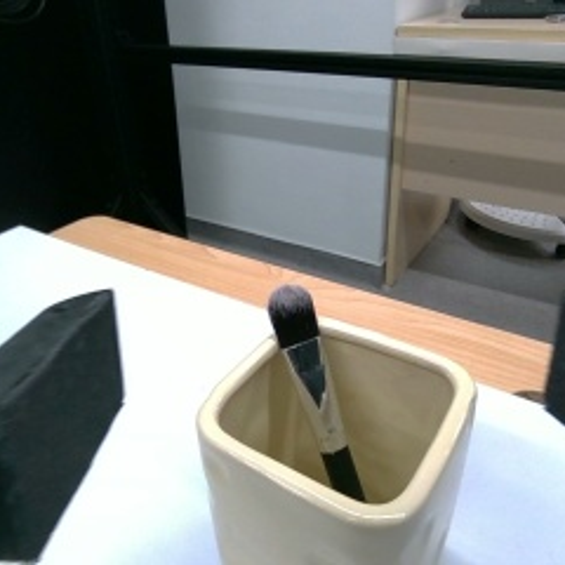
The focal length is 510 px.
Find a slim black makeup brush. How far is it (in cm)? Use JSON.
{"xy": [290, 304], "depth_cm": 20.3}
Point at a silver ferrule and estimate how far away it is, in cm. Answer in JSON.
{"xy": [304, 356], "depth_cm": 20.4}
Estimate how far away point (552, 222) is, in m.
1.700
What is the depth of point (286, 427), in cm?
22.9
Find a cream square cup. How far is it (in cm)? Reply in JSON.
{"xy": [288, 521], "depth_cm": 15.4}
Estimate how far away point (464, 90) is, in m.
1.227
